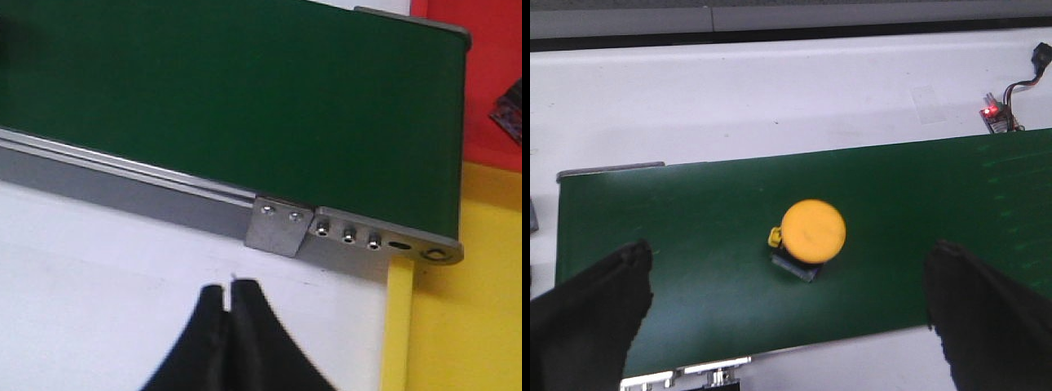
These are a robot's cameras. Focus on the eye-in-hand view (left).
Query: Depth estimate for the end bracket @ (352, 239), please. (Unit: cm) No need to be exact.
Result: 31 centimetres
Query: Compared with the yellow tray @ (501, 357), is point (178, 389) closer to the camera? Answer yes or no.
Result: yes
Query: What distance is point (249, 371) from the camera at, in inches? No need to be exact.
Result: 3 inches
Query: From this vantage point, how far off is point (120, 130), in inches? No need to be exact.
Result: 12 inches
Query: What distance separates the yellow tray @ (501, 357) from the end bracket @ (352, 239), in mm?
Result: 124 millimetres
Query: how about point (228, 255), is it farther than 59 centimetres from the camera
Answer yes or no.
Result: no
